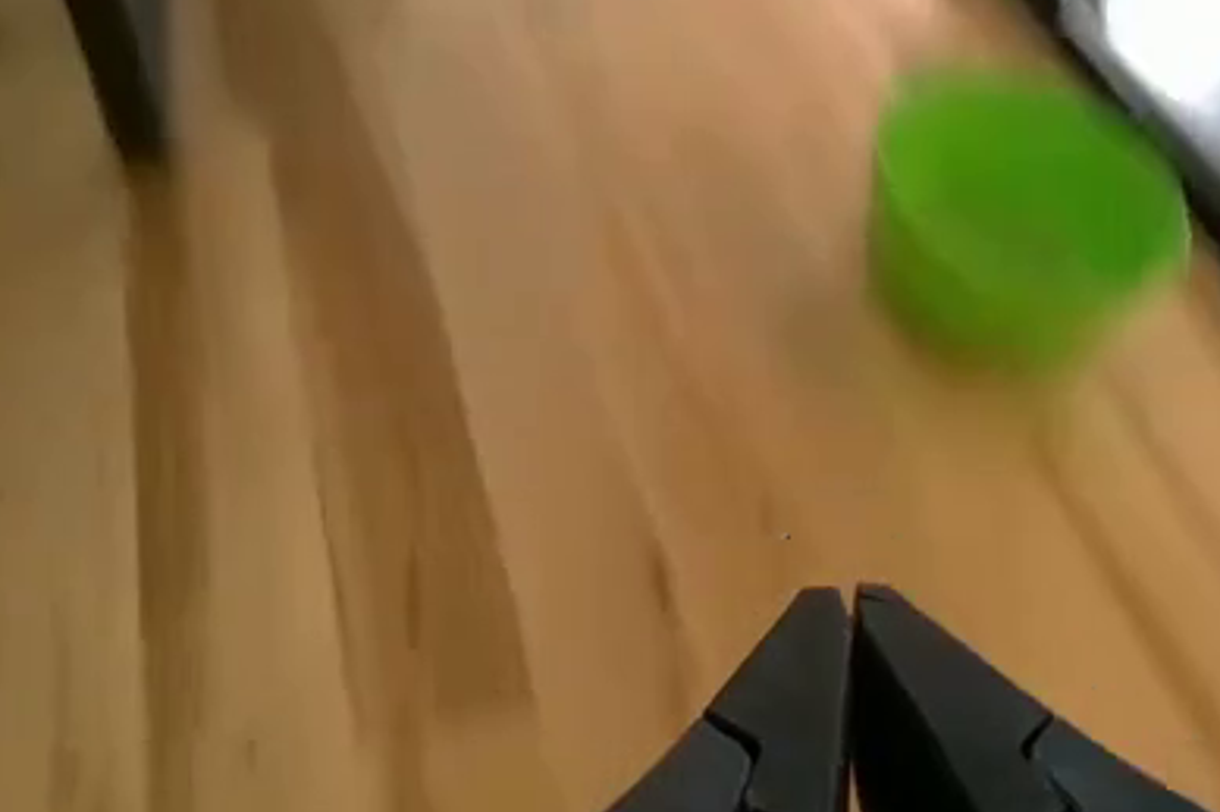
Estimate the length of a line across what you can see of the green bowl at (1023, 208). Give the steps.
Actual span ≈ 11.5 cm
Opposite edges: (872, 213), (1190, 242)
Apparent span = √((1190 − 872)² + (242 − 213)²) = 319 px
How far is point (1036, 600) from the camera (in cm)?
31.0
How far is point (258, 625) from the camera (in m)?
0.252
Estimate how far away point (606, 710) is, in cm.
26.0
